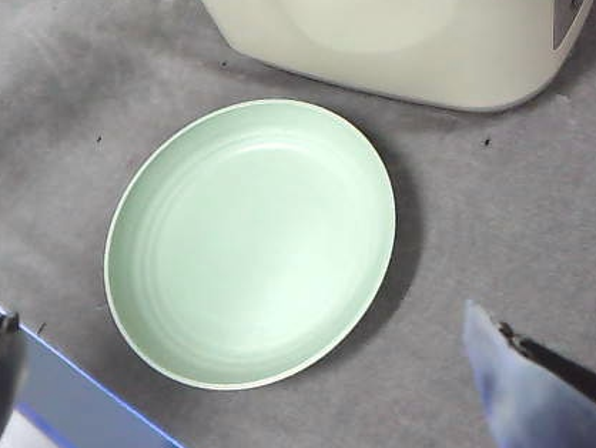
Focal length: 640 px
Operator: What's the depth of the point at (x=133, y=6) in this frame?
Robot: 57.3 cm
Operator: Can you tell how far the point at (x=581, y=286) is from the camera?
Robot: 35.8 cm
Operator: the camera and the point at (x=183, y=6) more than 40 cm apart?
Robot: yes
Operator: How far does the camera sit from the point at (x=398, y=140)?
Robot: 42.7 cm
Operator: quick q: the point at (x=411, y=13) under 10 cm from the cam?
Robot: no
